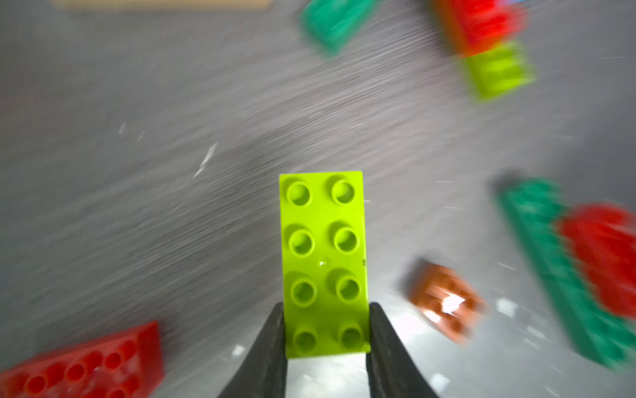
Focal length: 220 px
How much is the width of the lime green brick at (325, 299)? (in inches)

1.2 in

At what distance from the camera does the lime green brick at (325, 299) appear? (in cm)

7.8 cm

